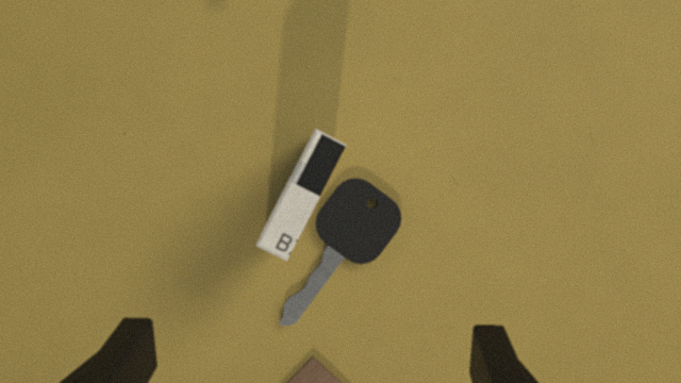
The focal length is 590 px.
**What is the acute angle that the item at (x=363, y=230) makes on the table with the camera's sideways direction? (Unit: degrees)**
53 deg.

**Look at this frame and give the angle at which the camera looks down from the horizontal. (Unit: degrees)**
85 deg.

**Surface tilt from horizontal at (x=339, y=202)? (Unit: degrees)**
0 deg.

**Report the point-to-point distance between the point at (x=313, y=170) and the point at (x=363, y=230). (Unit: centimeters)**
6cm.

